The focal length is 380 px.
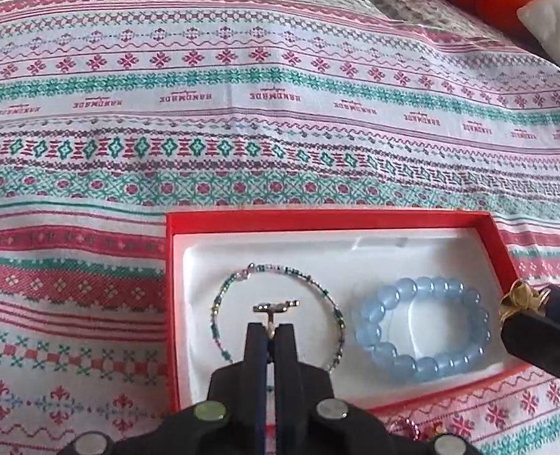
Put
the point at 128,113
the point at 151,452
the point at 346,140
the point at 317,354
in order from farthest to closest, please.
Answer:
the point at 346,140
the point at 128,113
the point at 317,354
the point at 151,452

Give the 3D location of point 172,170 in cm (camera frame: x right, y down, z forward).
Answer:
(-6.6, -3.6, 22.7)

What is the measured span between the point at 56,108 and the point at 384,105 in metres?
0.28

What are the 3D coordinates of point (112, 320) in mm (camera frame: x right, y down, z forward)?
(-86, 48, 179)

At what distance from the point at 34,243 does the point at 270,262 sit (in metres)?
0.13

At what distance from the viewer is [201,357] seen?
0.465 feet

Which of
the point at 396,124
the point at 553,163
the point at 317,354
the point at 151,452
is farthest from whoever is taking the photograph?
the point at 553,163

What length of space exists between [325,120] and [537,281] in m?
0.21

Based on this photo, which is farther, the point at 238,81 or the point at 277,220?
the point at 238,81

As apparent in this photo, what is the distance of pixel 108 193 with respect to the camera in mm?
210

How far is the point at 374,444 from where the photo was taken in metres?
0.07

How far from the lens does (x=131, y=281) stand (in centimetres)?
19.3

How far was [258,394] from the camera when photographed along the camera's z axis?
85 mm

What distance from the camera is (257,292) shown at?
0.548 ft

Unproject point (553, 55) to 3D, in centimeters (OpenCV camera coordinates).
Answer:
(55.1, -35.0, 56.3)

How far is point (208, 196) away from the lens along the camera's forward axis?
0.23 meters

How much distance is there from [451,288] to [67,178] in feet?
0.75

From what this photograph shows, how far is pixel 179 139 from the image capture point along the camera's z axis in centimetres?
23.9

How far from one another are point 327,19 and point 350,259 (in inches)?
11.59

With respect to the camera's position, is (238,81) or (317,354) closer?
(317,354)

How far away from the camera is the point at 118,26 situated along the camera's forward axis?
0.30 m

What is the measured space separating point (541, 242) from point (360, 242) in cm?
20.3
